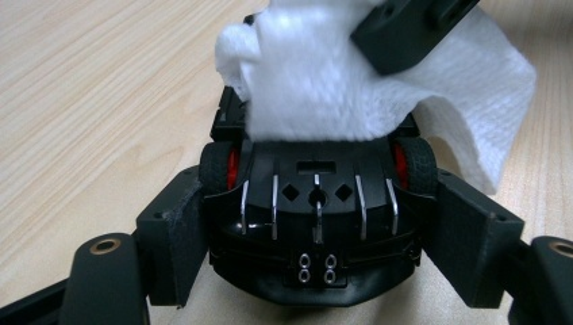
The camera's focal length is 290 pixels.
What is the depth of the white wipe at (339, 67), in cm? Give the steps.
Physical size ≈ 10.6 cm
Endpoints: (218, 39), (526, 111)
Size in the image = √((526 - 218)² + (111 - 39)²) = 316 px
Distance = focal length · physical size / size in the image = 290 · 10.6 / 316 = 9.7 cm
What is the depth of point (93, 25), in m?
0.21
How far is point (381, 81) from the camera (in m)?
0.10
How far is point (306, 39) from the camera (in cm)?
8.9
